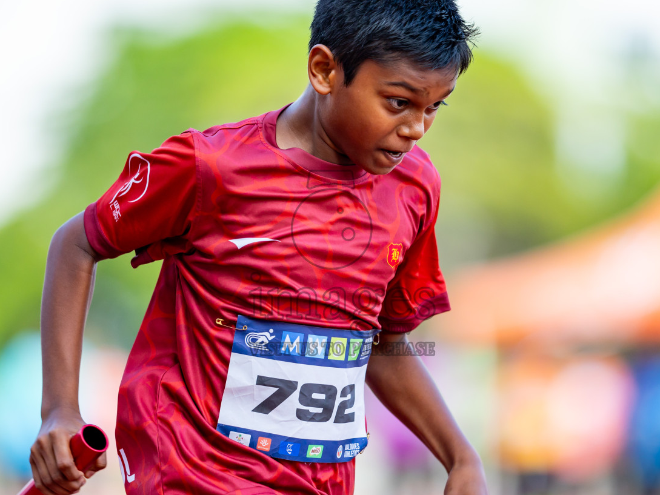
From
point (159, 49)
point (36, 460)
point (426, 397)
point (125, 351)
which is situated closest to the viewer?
point (36, 460)

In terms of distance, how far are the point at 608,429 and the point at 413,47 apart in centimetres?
1952

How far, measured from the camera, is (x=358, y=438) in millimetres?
4997

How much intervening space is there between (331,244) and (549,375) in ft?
66.0

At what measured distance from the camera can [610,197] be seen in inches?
2306

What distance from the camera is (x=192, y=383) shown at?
466 centimetres

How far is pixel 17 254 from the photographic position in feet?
177

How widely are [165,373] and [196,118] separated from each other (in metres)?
47.7

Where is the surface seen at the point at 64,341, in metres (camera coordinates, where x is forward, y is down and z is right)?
(4.69, 0.20, -0.58)

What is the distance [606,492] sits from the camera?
82.3 feet

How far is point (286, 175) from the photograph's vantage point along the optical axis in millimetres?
4807

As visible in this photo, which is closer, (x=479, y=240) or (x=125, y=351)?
(x=125, y=351)

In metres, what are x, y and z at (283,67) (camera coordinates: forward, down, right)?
(53.01, -4.43, -1.13)

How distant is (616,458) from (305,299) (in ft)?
64.2

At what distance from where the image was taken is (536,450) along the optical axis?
78.9 ft

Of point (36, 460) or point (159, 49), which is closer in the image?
point (36, 460)

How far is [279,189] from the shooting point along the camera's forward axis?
188 inches

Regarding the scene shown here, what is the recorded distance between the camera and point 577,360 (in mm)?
24804

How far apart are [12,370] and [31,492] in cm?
2045

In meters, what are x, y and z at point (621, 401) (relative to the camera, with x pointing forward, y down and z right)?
(23.97, 1.72, 3.25)

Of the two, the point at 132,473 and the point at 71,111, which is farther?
the point at 71,111

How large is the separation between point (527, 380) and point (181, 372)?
66.7 feet

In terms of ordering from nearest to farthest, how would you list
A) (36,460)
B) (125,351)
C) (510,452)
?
(36,460)
(510,452)
(125,351)
